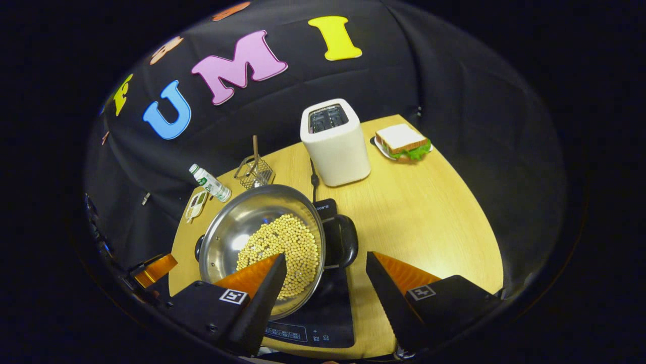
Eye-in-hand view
<question>Okay, the spot at column 243, row 144 versus the spot at column 362, row 280: which one's closer to the camera?</question>
<answer>the spot at column 362, row 280</answer>
<question>Depth check: which is nearer the camera, the spot at column 227, row 101 or the spot at column 258, row 238?</question>
<answer>the spot at column 258, row 238</answer>
<question>What's the distance between the spot at column 412, row 166 and the spot at column 258, row 238?</question>
<answer>401 mm</answer>
<question>I want to know how far the spot at column 362, row 280 is from the spot at column 227, row 101.</question>
<answer>804 mm</answer>
